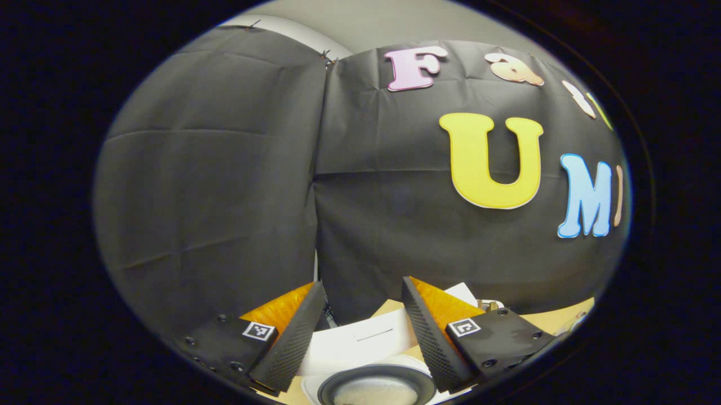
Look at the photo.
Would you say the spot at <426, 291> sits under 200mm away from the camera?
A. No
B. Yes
B
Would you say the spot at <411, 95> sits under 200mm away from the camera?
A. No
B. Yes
A
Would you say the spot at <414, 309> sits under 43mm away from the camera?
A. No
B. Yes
A
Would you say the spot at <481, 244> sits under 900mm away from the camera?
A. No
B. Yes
B
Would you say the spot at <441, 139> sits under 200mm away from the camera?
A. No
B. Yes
A
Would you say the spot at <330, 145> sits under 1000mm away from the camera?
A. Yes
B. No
A
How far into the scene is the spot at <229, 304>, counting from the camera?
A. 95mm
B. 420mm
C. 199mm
B
